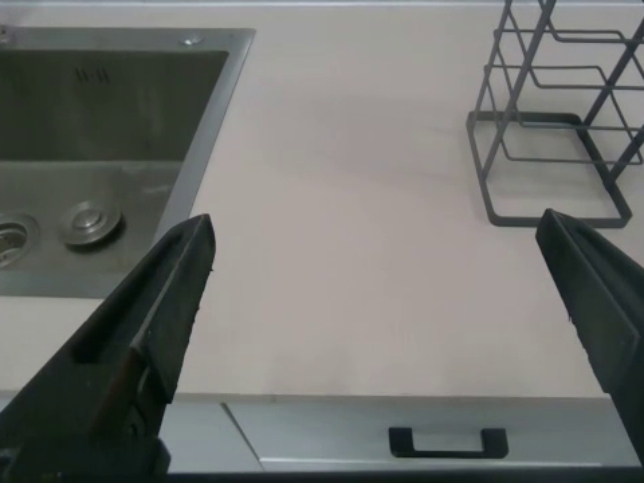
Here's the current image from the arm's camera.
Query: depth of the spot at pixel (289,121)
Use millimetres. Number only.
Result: 472
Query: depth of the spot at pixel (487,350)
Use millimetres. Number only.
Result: 294
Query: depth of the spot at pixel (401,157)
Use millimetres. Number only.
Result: 428
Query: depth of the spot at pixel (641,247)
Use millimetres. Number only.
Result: 348
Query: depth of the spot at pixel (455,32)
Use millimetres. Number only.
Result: 605
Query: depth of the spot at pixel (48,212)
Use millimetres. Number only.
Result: 663
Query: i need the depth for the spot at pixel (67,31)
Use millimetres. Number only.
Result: 629
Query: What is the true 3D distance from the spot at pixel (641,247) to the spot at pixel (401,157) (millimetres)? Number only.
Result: 223
